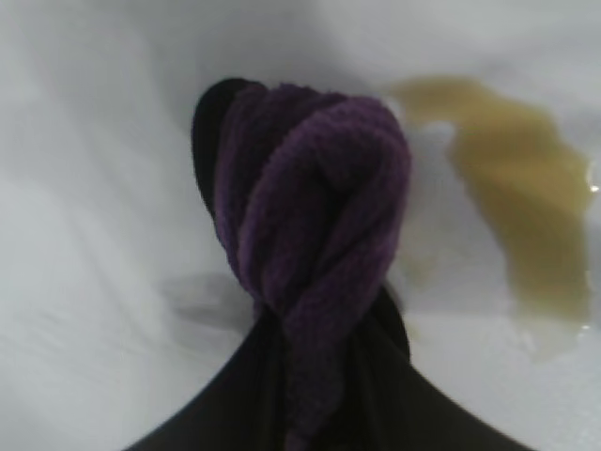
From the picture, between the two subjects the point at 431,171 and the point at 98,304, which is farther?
the point at 98,304

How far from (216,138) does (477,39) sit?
0.213 feet

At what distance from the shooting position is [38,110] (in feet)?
0.504

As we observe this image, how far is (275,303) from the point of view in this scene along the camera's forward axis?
10.4cm

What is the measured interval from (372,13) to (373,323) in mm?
68

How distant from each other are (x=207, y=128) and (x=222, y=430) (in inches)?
3.15

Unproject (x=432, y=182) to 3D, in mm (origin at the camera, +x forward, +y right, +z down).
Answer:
(116, 31, -8)

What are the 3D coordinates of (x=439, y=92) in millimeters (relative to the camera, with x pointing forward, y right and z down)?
(107, 30, -27)

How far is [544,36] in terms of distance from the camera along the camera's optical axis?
9.5 cm

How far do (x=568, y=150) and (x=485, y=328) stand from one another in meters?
0.050

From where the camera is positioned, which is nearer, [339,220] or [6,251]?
[339,220]

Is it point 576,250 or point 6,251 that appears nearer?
point 576,250

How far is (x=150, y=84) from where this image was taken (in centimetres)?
13.5

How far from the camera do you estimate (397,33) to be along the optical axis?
0.105 meters

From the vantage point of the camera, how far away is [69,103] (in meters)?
0.148

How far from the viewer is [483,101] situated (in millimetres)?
104

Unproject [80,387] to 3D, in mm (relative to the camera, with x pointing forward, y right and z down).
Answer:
(200, -92, 71)

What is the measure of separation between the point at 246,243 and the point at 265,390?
36 millimetres

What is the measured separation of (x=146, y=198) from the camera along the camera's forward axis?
152 mm

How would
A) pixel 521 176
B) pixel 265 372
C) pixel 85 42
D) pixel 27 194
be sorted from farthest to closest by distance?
pixel 27 194, pixel 85 42, pixel 521 176, pixel 265 372

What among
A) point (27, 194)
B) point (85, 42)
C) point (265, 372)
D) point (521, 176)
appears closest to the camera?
point (265, 372)

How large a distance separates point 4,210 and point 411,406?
16.7 centimetres

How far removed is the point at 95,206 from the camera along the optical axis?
0.161 metres
